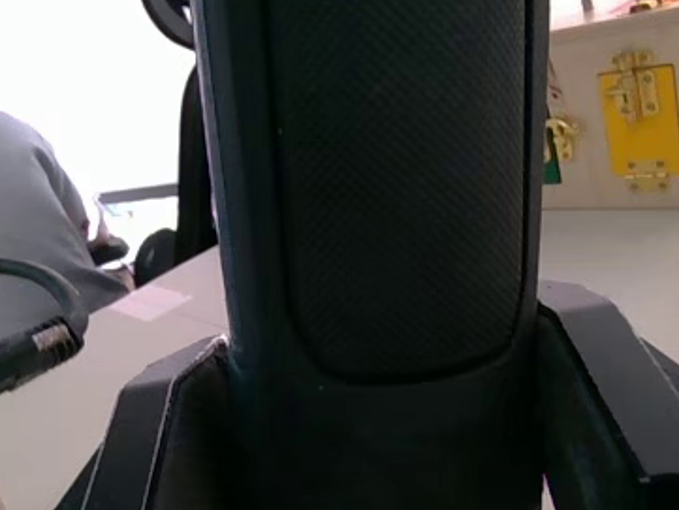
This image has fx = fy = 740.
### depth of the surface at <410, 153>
6.8cm

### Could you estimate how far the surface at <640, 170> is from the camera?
54.0cm

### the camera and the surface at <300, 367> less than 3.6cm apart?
No

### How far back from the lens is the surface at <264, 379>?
7.7cm

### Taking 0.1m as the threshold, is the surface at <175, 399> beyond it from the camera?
No

